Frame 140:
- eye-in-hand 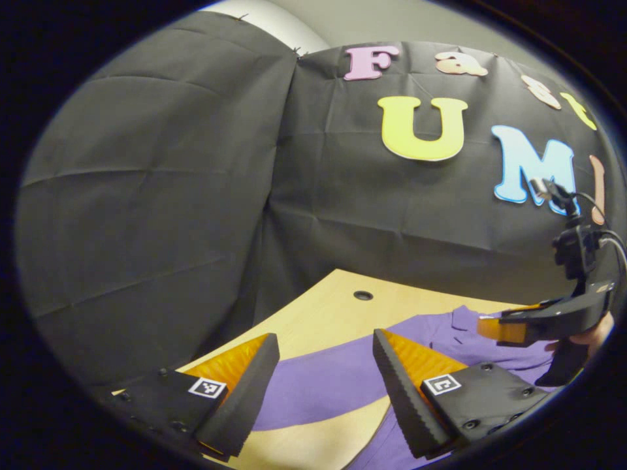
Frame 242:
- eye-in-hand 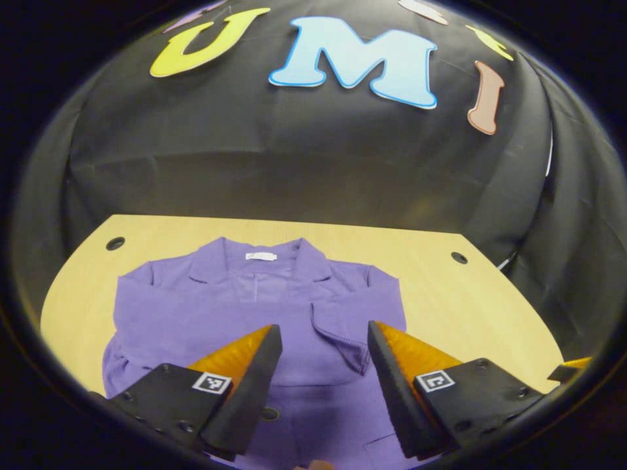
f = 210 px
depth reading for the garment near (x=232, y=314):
227 mm
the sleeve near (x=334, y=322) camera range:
236 mm
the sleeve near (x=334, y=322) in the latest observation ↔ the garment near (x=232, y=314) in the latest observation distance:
127 mm
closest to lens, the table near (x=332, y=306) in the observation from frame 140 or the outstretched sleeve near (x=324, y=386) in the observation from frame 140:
the outstretched sleeve
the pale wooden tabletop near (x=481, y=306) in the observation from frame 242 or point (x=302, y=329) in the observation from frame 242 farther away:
the pale wooden tabletop near (x=481, y=306) in the observation from frame 242
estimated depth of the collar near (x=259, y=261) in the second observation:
346 mm
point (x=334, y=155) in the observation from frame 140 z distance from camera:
721 mm
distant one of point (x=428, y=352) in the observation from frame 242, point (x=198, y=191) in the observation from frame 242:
point (x=198, y=191) in the observation from frame 242
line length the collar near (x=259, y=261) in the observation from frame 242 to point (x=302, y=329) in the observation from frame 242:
165 mm
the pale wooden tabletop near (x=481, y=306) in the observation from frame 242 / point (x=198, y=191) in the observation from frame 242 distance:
702 mm
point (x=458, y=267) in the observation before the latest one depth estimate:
567 mm
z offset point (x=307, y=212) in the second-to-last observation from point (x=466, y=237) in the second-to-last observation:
265 mm
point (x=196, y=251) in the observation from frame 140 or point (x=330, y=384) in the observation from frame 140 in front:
point (x=330, y=384) in the observation from frame 140
